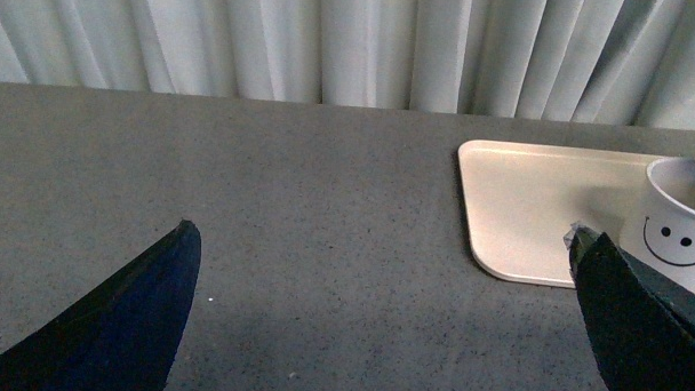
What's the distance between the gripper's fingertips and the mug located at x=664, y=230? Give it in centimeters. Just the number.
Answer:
37
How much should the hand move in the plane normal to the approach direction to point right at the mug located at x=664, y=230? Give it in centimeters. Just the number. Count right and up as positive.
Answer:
[26, -18]
